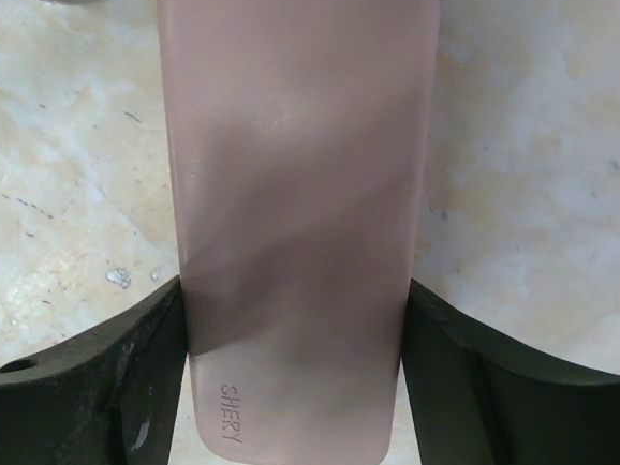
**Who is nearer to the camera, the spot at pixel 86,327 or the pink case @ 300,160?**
the pink case @ 300,160

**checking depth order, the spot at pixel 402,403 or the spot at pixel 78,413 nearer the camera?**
the spot at pixel 78,413

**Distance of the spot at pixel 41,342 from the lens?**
approximately 17 centimetres

